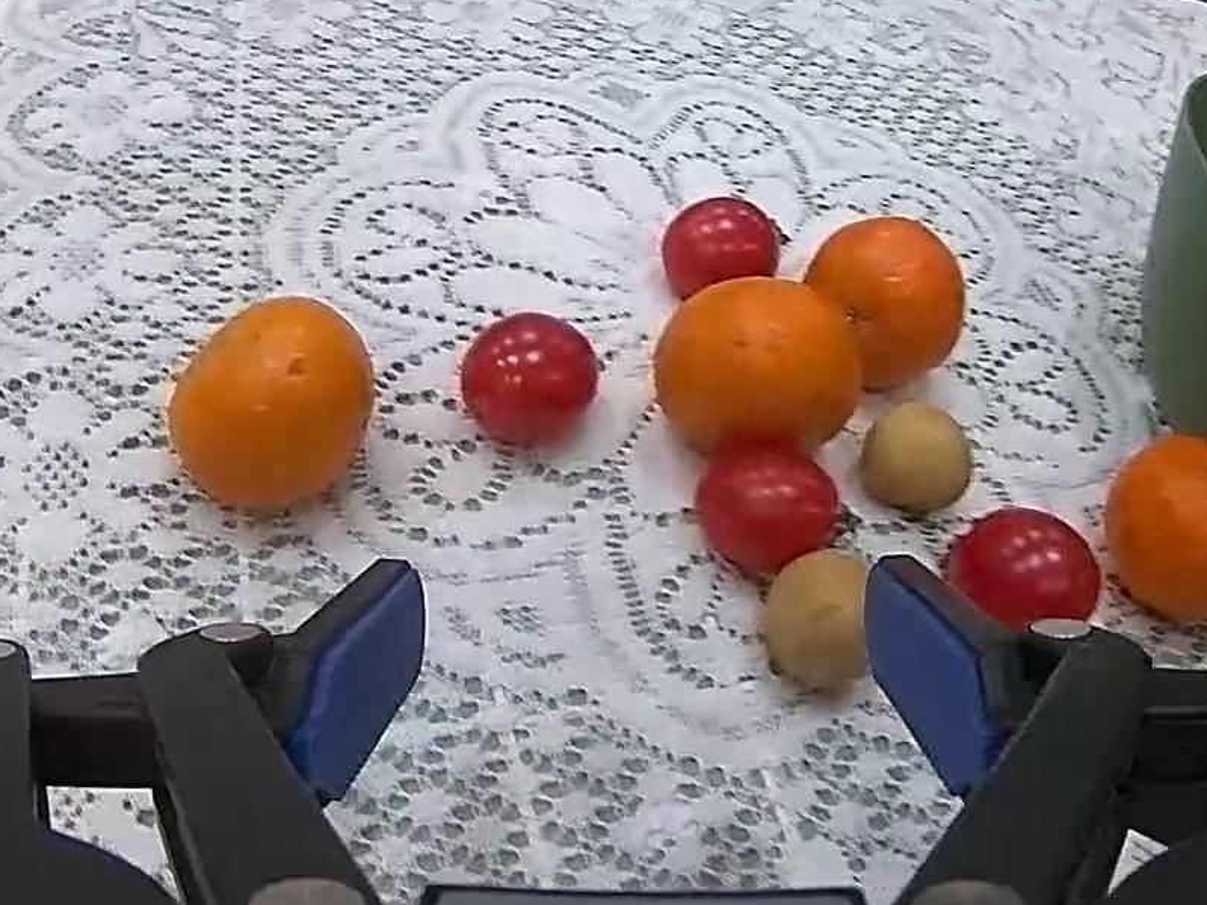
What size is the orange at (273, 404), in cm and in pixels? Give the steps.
Real size ~ 3.8 cm
Edges: (208, 339), (342, 473)
Apparent size = sqrt((342 - 208)**2 + (473 - 339)**2) = 190 px
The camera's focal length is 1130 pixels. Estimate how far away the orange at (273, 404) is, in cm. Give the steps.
Depth = focal length * real size / apparent size = 1130 * 3.8 / 190 = 22.6 cm
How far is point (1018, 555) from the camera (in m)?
0.230
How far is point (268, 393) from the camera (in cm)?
20.7
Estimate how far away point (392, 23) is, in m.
0.396
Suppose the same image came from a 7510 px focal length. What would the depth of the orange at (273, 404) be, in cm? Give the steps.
Depth = focal length * real size / apparent size = 7510 * 3.8 / 190 = 150.2 cm
